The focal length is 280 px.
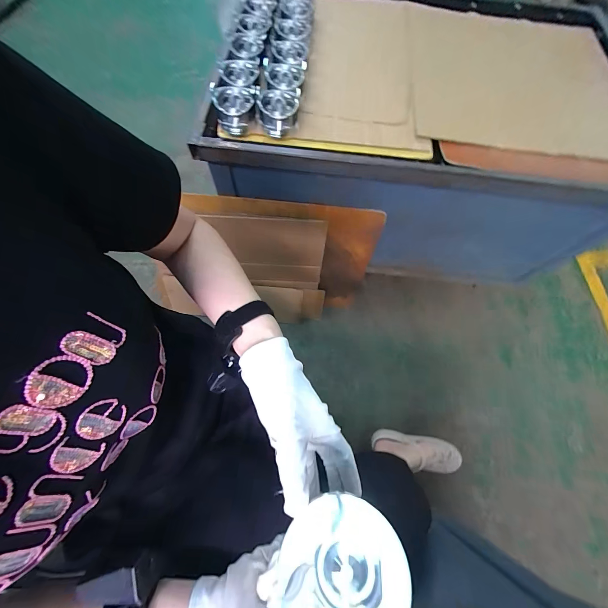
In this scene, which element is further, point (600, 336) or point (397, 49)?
point (600, 336)

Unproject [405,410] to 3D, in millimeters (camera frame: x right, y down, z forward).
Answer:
(381, 398, 1055)

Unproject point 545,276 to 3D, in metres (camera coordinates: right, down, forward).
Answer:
(1.055, -0.120, 1.231)

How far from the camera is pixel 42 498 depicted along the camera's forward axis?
0.626 ft

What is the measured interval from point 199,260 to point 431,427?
103.4 cm

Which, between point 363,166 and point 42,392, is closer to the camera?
point 42,392

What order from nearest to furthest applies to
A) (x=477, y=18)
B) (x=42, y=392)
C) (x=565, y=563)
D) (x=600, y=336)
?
(x=42, y=392)
(x=477, y=18)
(x=565, y=563)
(x=600, y=336)

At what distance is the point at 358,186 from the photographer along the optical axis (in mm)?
666

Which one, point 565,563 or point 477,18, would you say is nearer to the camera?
point 477,18

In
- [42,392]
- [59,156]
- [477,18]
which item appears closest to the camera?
[42,392]

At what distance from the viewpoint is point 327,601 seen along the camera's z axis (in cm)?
18.6

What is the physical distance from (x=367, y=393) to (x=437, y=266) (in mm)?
546

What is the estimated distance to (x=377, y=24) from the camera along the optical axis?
95.7cm

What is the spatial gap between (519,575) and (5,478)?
0.72m

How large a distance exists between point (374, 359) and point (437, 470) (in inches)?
16.89

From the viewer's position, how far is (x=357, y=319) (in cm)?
114.1

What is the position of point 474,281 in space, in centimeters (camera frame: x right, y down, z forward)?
(60.7, -8.1, 100.0)

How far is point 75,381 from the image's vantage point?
192mm

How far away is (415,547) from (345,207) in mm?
790

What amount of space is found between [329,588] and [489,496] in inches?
44.11

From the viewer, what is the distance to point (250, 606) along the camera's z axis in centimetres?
22.3

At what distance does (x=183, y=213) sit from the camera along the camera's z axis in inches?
14.01

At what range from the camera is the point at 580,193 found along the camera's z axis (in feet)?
2.03
